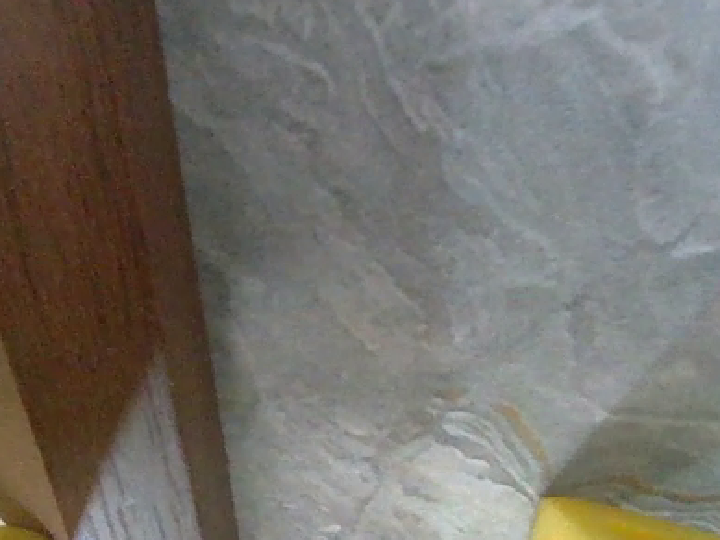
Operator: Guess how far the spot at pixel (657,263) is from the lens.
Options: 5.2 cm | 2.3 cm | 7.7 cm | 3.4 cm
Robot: 7.7 cm
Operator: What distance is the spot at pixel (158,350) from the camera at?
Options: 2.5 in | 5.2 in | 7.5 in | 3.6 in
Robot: 2.5 in
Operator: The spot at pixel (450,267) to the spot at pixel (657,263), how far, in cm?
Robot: 2.1 cm
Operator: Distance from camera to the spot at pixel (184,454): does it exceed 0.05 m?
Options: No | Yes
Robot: Yes
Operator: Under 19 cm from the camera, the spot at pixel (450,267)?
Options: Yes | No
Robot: Yes
